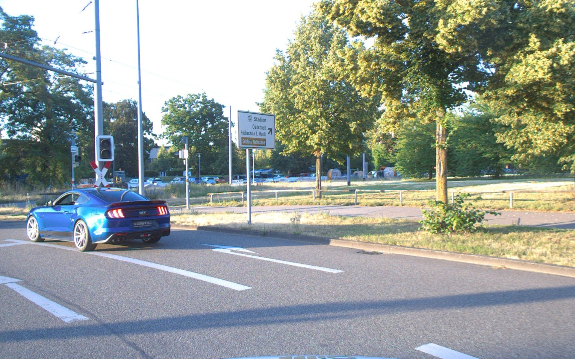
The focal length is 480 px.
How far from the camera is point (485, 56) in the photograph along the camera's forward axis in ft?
38.0

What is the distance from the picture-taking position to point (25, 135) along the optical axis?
4093 cm

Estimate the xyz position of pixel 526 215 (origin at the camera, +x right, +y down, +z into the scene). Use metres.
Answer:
(7.27, 1.15, 15.04)

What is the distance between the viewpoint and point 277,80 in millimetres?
25323

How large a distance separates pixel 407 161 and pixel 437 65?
1787 inches

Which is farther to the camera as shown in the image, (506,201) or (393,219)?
(506,201)

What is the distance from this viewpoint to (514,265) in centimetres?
828

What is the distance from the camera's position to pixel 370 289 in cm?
660

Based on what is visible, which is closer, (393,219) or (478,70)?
(478,70)

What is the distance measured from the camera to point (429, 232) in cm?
1168

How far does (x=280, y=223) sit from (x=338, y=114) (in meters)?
12.4

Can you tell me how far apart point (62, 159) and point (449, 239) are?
130ft

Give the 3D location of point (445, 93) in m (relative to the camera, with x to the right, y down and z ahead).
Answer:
(3.87, -2.01, 12.20)

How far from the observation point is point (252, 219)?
54.5ft

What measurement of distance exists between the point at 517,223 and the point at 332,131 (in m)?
13.1

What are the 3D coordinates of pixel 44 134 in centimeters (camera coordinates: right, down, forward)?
(-2136, -348, 4167)

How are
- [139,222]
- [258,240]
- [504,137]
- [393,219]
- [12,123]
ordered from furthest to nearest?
[12,123]
[504,137]
[393,219]
[258,240]
[139,222]

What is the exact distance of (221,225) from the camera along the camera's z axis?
48.2 ft

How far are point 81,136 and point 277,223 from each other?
34.2 meters

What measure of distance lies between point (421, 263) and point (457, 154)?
4285 cm

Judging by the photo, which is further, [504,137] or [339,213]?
[504,137]

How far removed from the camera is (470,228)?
11.8 m

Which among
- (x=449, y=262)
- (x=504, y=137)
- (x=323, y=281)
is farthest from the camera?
(x=504, y=137)
